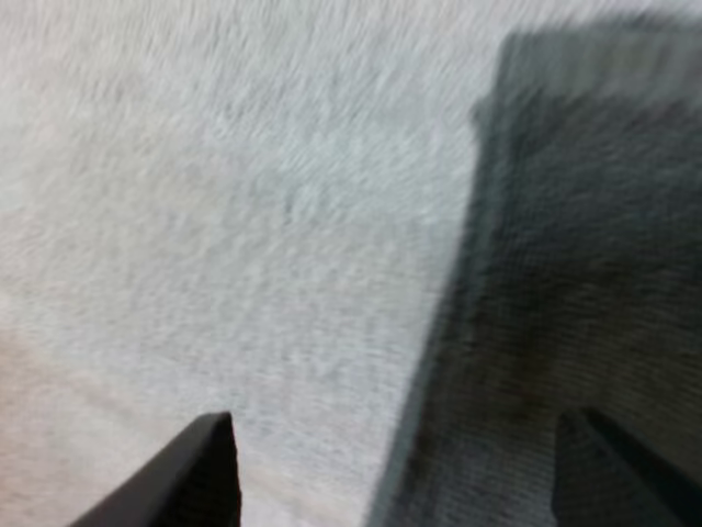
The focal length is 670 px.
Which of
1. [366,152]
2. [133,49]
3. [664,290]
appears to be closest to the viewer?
[664,290]

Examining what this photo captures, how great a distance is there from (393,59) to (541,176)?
0.190 ft

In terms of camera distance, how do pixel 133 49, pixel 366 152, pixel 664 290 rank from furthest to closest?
pixel 133 49 > pixel 366 152 > pixel 664 290

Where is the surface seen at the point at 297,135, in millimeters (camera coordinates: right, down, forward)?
(-20, -45, 220)

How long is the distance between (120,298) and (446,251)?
14.6 centimetres

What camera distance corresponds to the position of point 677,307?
163 millimetres

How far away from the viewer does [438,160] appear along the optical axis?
0.194 metres

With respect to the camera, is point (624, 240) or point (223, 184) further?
point (223, 184)

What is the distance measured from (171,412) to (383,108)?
14.5 centimetres

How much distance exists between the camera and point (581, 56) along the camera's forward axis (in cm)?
17.0

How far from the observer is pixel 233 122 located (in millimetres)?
234

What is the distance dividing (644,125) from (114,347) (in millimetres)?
215

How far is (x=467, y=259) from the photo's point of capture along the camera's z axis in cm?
19.1

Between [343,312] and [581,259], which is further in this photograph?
[343,312]

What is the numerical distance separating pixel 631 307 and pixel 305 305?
102mm

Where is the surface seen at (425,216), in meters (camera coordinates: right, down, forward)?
(0.020, -0.017, 0.198)

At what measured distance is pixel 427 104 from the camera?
7.64 inches

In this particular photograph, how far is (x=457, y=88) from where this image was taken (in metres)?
0.188

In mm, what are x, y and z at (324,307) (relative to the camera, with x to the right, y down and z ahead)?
(-11, 11, 220)

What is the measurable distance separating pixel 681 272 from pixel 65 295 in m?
0.243

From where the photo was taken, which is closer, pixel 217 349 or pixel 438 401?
pixel 438 401

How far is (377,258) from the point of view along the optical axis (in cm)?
20.8

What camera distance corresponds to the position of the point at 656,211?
0.162 m
